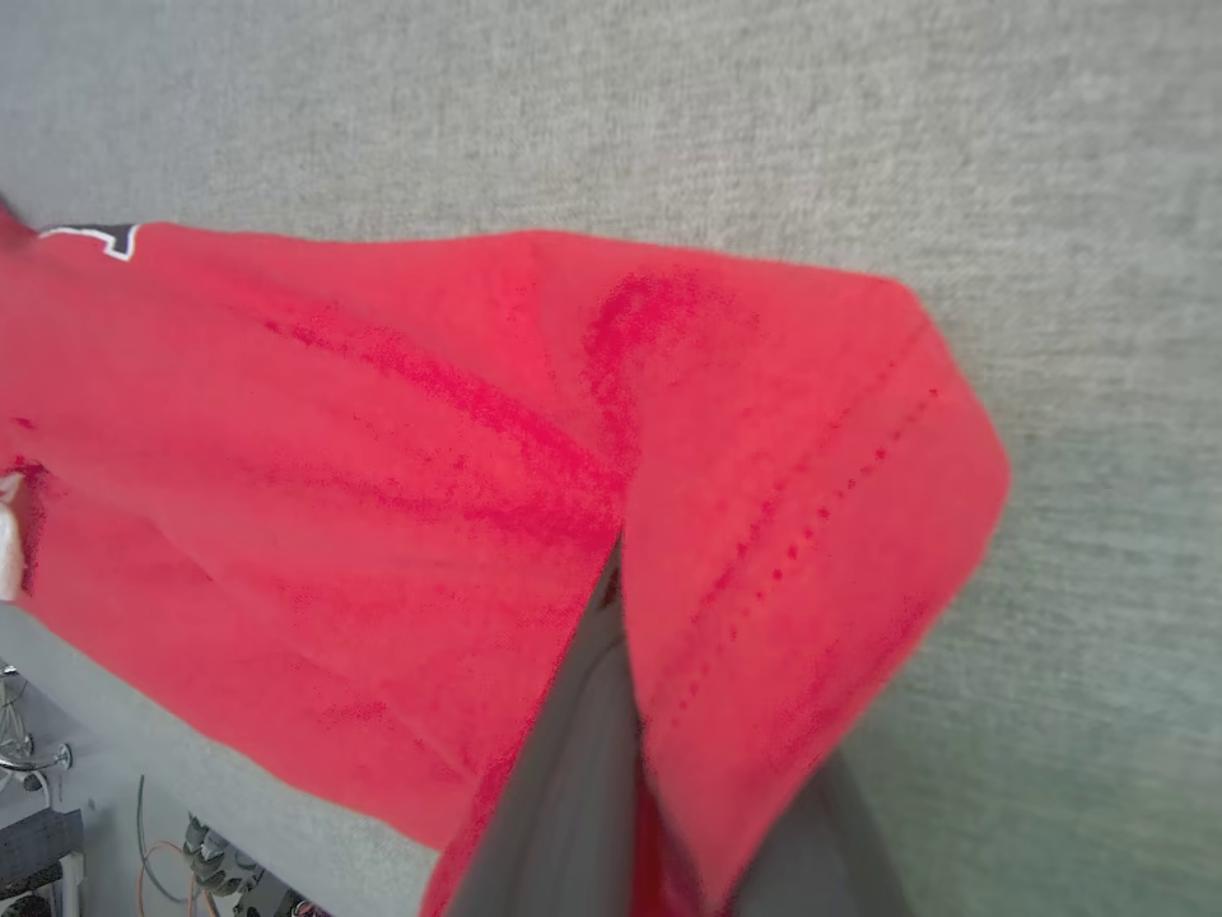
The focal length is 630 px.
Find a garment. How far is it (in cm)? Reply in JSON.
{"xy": [332, 441], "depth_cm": 14.2}
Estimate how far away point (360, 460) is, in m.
0.138
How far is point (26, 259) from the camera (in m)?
0.210
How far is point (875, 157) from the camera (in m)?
0.092
